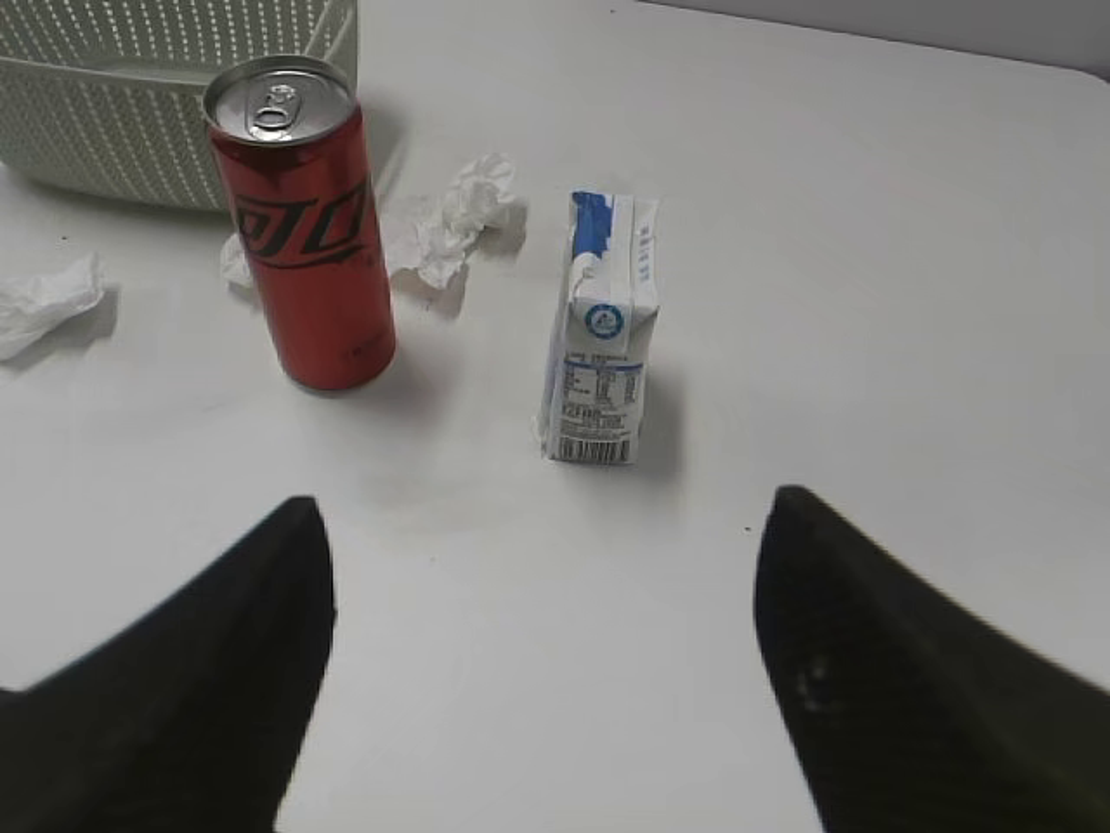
Ignore everything else; how wide is the red can near [304, 228]? In metres, please. Roughly is fine.
Approx. 0.05 m
how far is it the red can near [304, 228] to the milk near [602, 332]
In metres, please. Roughly is fine.
Approx. 0.12 m
The white worktop near [902, 295] — depth? In metres, please. Roughly is fine.
Approx. 0.46 m
Give me the range from the camera to the red can near [304, 228]. In metres, please. Roughly is fine.
Approx. 0.32 m
